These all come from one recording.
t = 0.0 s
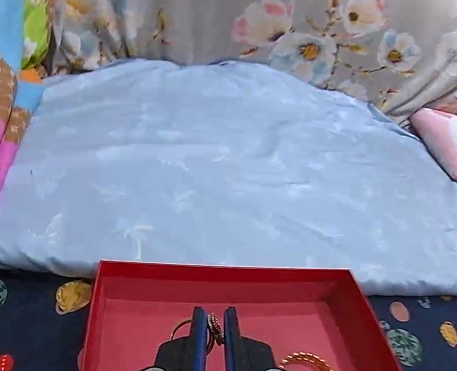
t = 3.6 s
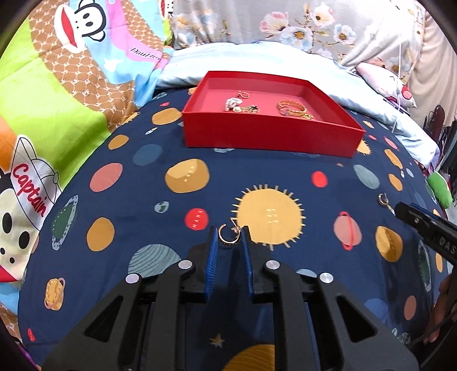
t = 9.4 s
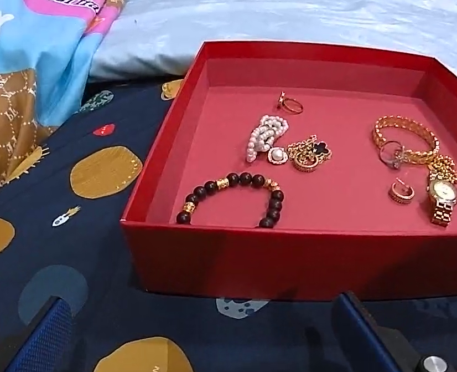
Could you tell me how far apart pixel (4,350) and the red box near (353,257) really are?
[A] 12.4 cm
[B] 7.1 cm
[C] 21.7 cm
[A]
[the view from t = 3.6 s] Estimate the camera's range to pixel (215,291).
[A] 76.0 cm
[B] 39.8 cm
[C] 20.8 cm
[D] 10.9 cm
[D]
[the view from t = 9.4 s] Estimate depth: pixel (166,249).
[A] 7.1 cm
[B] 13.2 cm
[B]
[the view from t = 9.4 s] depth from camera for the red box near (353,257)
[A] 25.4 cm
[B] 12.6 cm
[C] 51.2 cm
[B]
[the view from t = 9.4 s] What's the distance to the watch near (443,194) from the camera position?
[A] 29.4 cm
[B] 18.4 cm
[B]
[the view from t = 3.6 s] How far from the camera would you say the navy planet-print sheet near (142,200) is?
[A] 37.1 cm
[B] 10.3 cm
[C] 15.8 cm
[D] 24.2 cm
[C]
